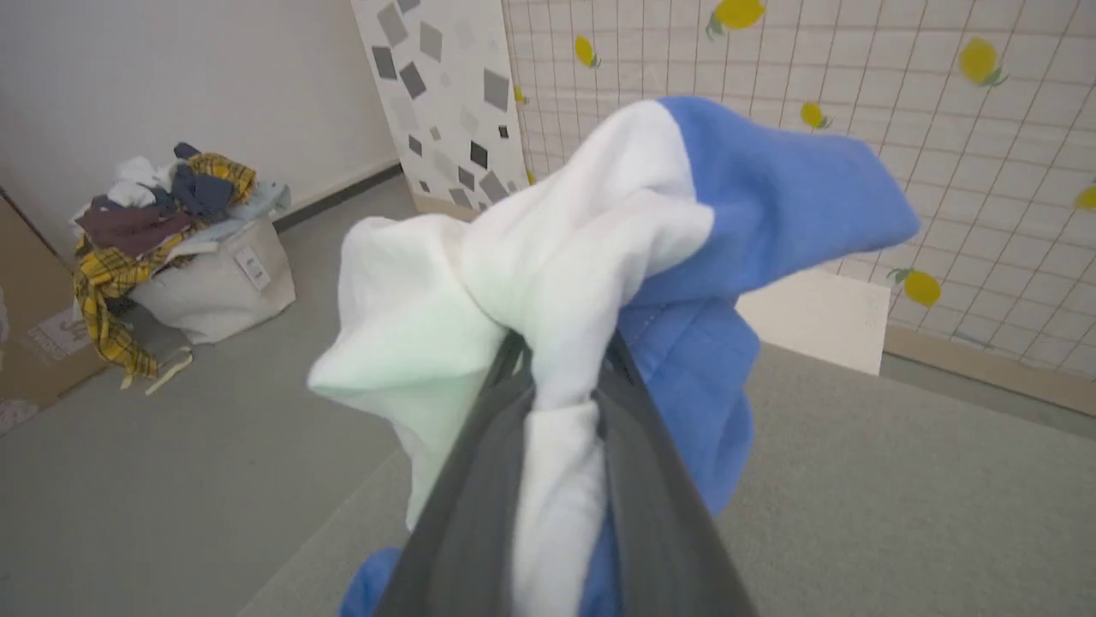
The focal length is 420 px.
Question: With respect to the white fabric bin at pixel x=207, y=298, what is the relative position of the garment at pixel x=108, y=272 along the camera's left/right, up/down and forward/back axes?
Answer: 8.7 cm to the left, 5.5 cm up, 16.4 cm back

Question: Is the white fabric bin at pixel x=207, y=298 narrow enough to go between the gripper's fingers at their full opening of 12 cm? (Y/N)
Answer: N

